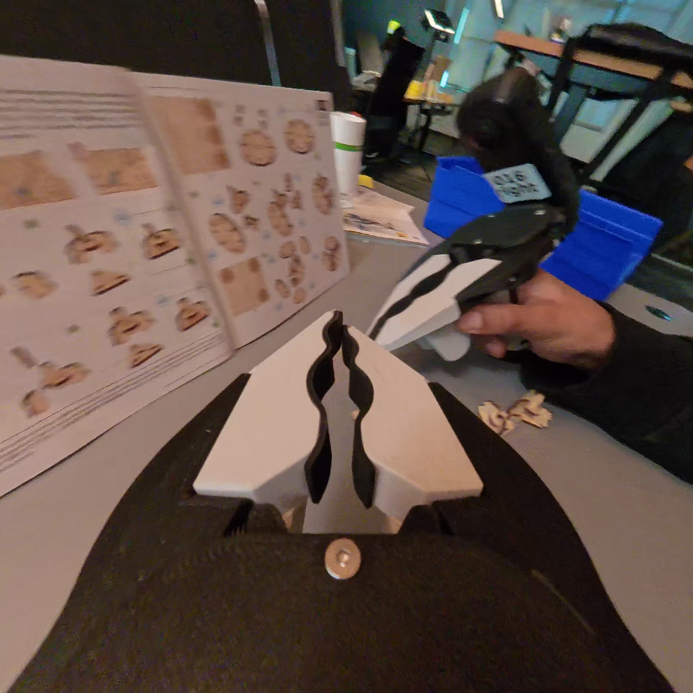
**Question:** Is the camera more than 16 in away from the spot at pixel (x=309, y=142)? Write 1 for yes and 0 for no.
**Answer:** 0

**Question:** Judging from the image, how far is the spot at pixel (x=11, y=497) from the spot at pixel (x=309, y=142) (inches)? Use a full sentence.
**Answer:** Between the spot at pixel (x=11, y=497) and the spot at pixel (x=309, y=142), the distance is 12.2 in.

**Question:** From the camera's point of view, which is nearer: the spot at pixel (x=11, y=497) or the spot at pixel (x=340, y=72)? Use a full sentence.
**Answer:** The nearer to the camera, of the spot at pixel (x=11, y=497) and the spot at pixel (x=340, y=72), is the spot at pixel (x=11, y=497).

